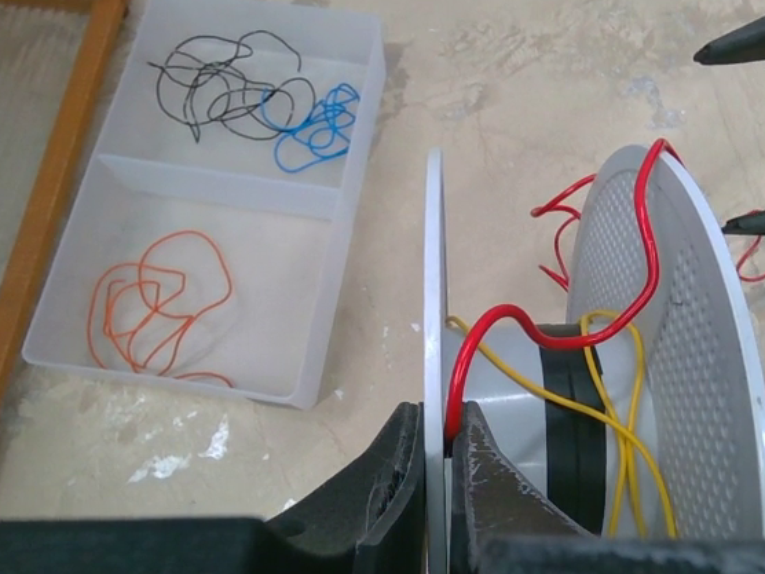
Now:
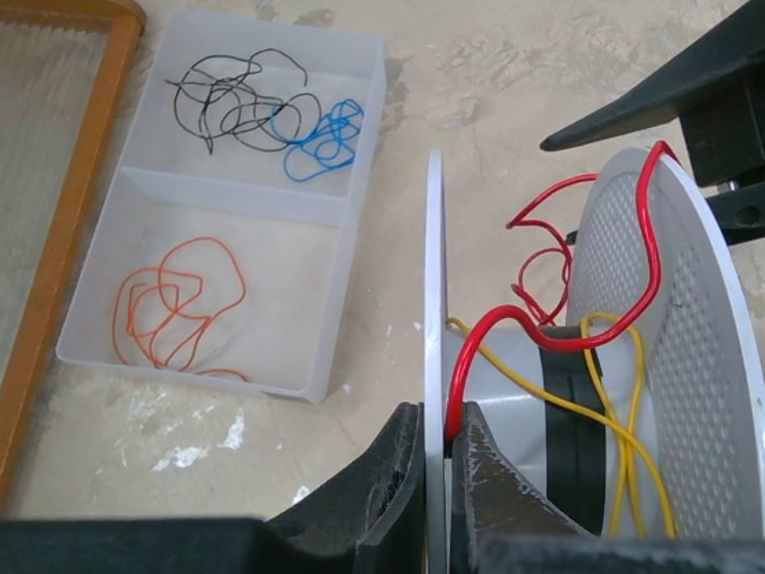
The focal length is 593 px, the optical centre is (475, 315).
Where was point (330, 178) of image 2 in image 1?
[324, 168]
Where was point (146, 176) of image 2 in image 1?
[126, 165]
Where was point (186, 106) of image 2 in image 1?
[170, 91]
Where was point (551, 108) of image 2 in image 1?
[560, 96]
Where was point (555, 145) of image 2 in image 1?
moved
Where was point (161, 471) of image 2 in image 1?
[138, 482]
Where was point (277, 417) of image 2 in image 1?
[263, 425]
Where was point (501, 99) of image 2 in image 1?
[507, 86]
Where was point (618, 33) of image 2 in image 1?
[632, 18]
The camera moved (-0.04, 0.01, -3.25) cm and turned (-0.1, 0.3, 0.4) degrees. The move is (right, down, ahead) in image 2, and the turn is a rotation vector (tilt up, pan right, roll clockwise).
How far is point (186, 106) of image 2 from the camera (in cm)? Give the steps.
In image 1: (170, 91)
Lens distortion: small
Without the rotation = (170, 91) rotated by (0.1, -0.3, -0.4) degrees = (164, 91)
Parallax in x = 164 - 186 = -22 px
Pixels from centre = 164 - 475 = -311 px
Depth = (focal length * move right - pixels from centre * move ahead) / parallax = (593 * (-0.04) - (-311) * (-3.25)) / (-22) = (-23.72 - 1010.75) / (-22) = -1034.47 / (-22) = 47.0 cm
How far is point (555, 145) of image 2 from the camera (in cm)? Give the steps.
In image 1: it moved, so can't triangulate
Depth by eye ~ 28.1 cm
